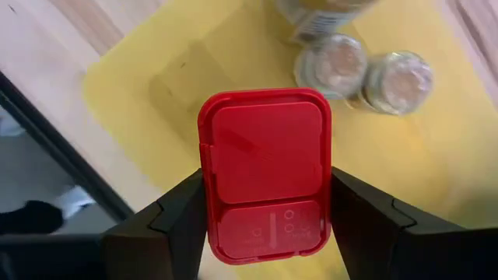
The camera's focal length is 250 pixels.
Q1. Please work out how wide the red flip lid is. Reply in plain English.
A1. My estimate is 4.6 centimeters.

